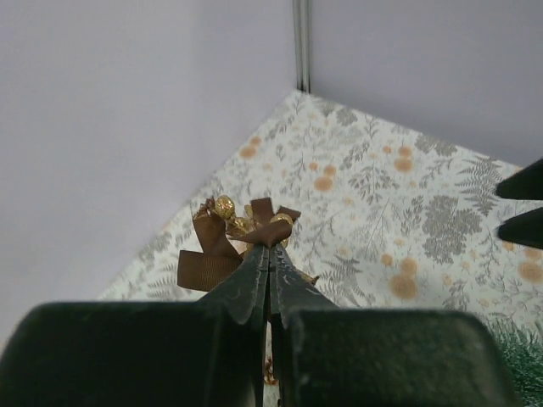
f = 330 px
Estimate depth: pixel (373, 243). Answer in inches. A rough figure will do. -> approximately 25 inches
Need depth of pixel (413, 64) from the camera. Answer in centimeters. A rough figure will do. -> approximately 70 centimeters
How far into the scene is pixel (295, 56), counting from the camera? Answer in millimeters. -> approximately 845 millimeters
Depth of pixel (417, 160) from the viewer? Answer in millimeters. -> approximately 728 millimeters
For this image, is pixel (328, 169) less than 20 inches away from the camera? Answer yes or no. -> no
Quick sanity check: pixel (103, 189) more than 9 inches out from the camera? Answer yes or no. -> yes
